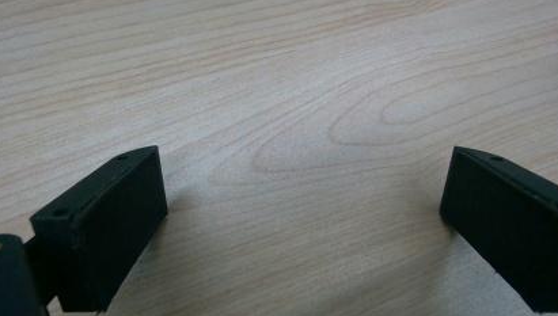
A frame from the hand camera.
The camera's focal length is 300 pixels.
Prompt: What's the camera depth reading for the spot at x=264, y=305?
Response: 92 millimetres.

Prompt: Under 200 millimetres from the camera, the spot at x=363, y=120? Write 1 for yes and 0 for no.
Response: 1

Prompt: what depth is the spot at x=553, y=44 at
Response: 142 millimetres.

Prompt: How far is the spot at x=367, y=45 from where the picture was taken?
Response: 142 millimetres.

